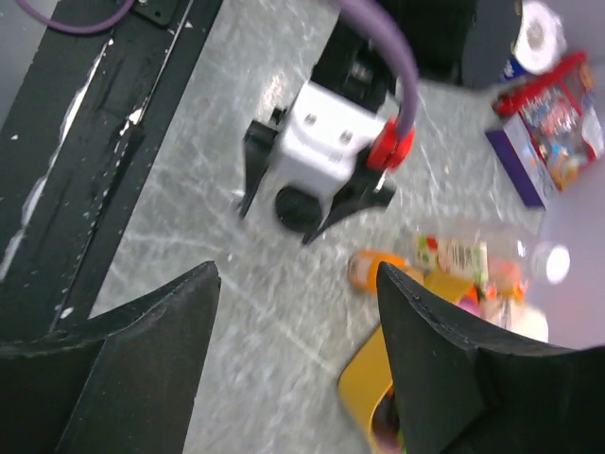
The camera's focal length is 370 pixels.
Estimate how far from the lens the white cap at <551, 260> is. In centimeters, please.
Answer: 41.5
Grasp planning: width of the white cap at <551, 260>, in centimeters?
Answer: 4.2
